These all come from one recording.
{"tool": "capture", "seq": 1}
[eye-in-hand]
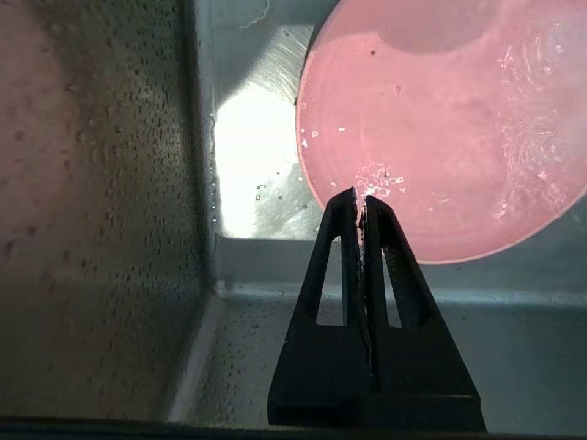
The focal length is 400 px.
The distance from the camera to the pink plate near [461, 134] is twenty-four centimetres.
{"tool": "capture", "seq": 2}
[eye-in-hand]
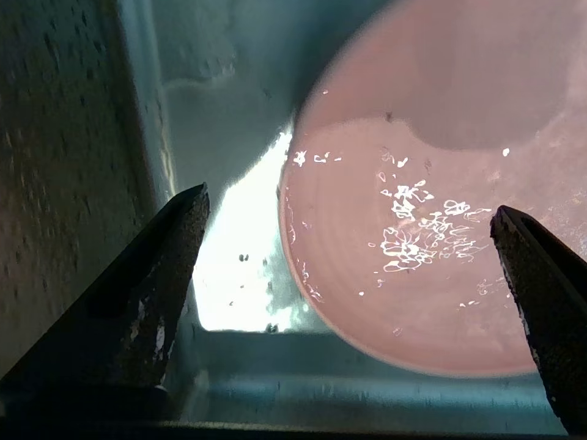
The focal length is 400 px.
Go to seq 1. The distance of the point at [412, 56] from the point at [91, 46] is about sixteen centimetres.
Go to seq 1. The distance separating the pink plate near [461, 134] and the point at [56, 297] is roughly twenty-three centimetres.
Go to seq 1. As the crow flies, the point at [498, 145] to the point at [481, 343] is fifteen centimetres.
